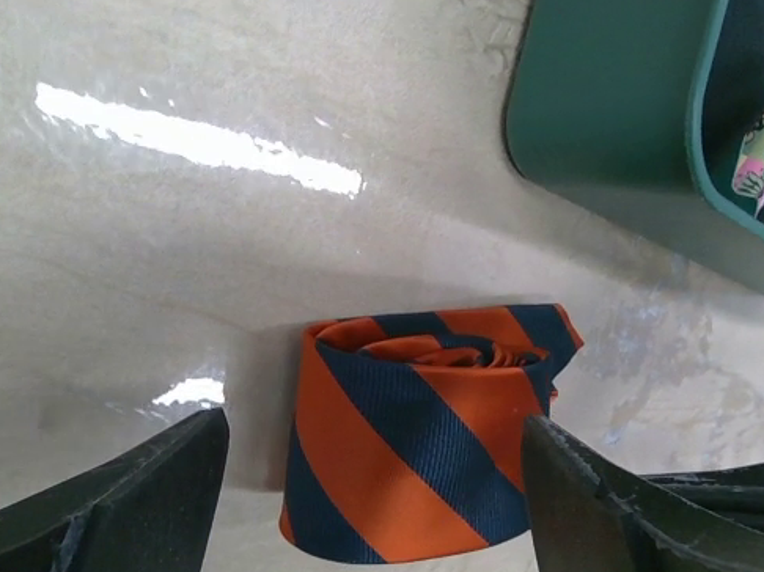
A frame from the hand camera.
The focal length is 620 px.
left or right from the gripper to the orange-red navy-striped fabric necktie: right
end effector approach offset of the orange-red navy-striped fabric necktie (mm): 16
